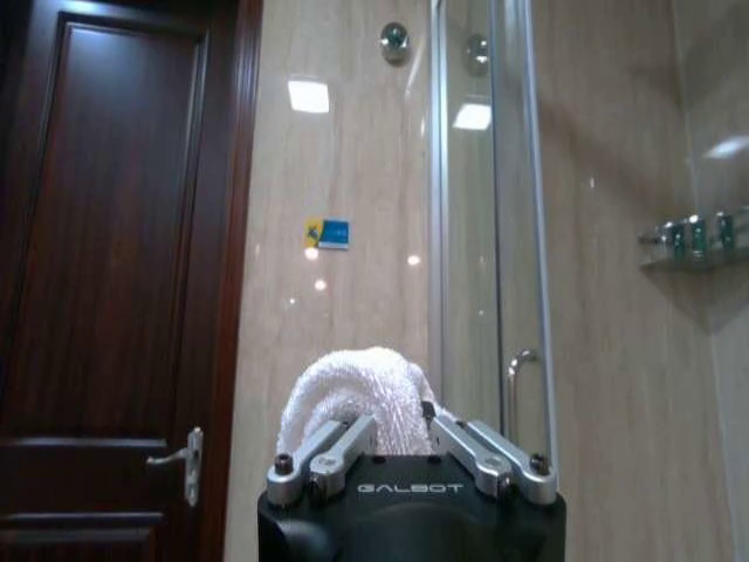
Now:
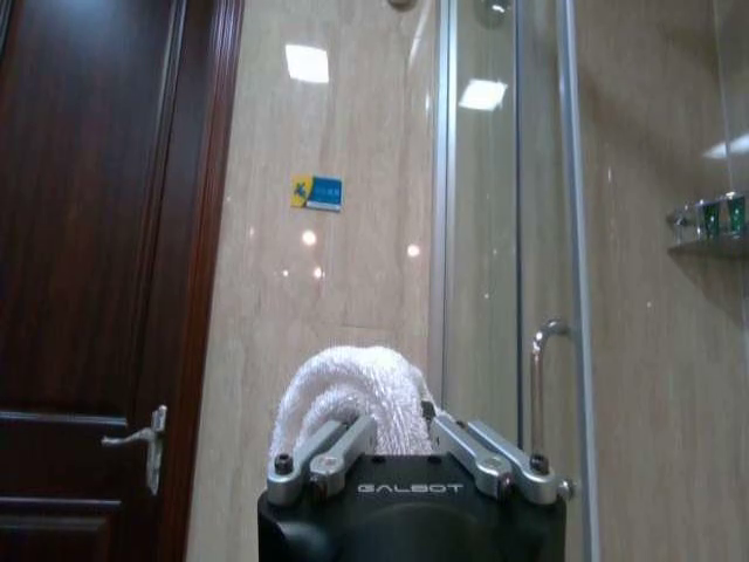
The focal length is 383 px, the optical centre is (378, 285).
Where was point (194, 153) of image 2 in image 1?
[217, 202]
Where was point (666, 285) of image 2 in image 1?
[640, 298]
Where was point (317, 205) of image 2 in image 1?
[328, 245]
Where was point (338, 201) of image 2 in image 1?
[346, 241]
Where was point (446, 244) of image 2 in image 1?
[442, 273]
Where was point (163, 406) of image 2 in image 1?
[197, 428]
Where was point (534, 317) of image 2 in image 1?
[511, 347]
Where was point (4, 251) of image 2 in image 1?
[56, 298]
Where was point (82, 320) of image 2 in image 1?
[124, 355]
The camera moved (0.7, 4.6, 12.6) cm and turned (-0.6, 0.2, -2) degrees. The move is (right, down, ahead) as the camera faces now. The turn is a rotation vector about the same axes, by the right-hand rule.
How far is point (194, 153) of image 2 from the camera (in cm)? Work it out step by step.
Match in image 1: (217, 202)
Lens distortion: small, but non-square pixels can throw off triangulation
Depth ~ 100.2 cm
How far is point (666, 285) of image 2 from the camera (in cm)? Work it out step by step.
Match in image 1: (640, 298)
Lens distortion: small
With the camera's turn undone = (640, 298) rotated by (0.6, -0.2, 2) degrees = (637, 303)
Parallax in x = 637 - 666 = -29 px
Pixels from centre = 637 - 378 = 259 px
Depth = (focal length * move right - pixels from centre * move ahead) / parallax = (383 * 0.7 - 259 * 12.6) / (-29) = (268.1 - 3263.4) / (-29) = -2995.3 / (-29) = 103.3 cm
